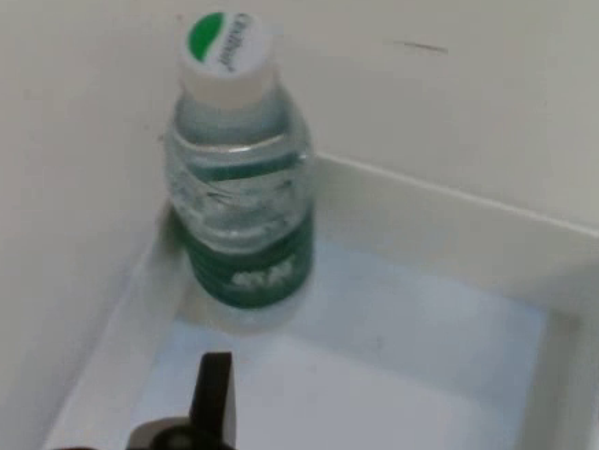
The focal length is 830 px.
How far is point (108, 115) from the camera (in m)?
0.499
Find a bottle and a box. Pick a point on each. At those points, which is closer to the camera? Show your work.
Bottle: pixel (235, 177), depth ≈ 30.3 cm
Box: pixel (468, 246), depth ≈ 39.1 cm
Comparison: 30.3 < 39.1
Answer: bottle
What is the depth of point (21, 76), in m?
0.519
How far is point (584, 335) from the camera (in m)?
0.387
